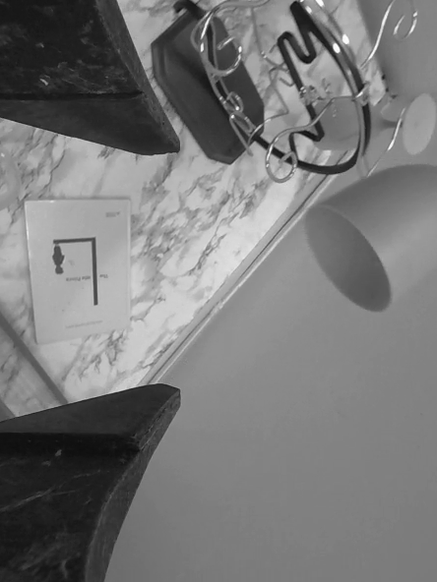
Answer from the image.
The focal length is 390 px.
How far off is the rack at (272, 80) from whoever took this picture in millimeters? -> 652 millimeters
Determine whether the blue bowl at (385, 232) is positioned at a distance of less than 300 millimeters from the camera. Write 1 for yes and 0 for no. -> 1
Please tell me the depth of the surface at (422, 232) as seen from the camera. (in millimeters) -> 226 millimeters
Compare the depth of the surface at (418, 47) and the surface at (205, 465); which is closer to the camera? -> The surface at (205, 465)
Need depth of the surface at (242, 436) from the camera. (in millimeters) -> 593 millimeters
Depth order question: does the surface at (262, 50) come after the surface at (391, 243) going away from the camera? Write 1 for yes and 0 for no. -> 1
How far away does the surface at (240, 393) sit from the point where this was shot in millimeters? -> 641 millimeters
